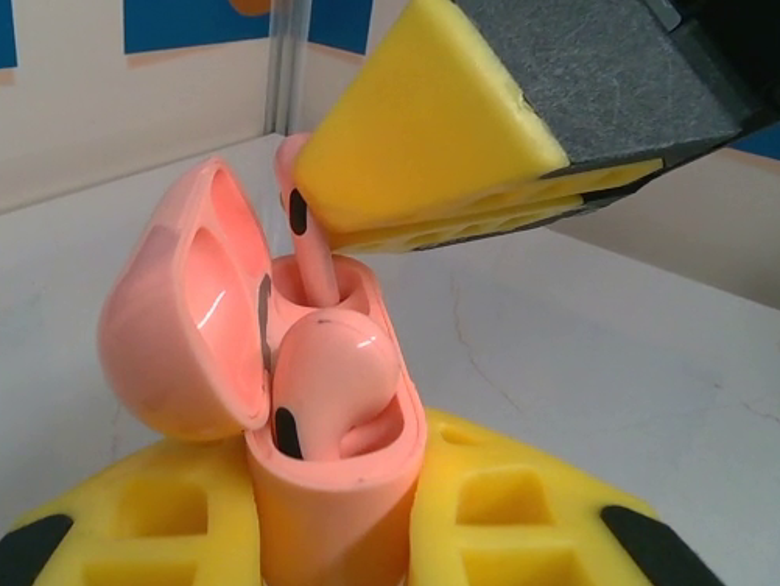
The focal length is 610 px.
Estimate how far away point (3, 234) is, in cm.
54.5
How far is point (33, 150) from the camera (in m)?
0.630
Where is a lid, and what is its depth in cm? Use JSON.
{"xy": [181, 335], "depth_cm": 5.9}
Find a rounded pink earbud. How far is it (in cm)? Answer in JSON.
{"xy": [337, 373], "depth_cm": 6.8}
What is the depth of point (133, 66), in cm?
69.9
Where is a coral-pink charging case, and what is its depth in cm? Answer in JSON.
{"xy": [206, 354], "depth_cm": 6.0}
